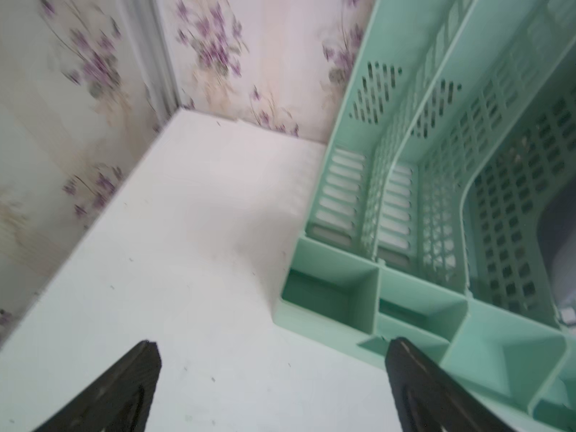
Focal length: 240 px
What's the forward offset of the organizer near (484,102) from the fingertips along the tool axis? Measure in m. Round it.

0.25 m

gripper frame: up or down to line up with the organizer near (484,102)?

up

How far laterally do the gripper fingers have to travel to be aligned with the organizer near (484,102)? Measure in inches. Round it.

10 in to the right

